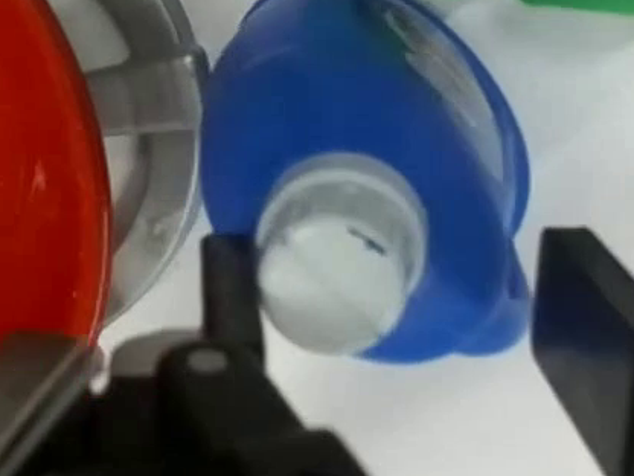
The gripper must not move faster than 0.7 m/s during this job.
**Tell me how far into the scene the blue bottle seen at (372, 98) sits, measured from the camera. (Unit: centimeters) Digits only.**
19.4

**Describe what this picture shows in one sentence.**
A close view from above shows a blue bottle with a white cap on a pale surface, with a shiny red rounded object and a grey metallic one to its left and dark gripper parts in the foreground.

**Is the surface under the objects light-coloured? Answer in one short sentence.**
Yes, the surface is white or very pale.

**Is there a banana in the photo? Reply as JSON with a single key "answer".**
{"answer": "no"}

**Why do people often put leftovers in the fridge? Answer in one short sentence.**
The cold slows the growth of germs, so the food keeps longer.

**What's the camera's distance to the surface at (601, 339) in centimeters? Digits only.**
14.9

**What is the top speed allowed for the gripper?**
0.7 m/s

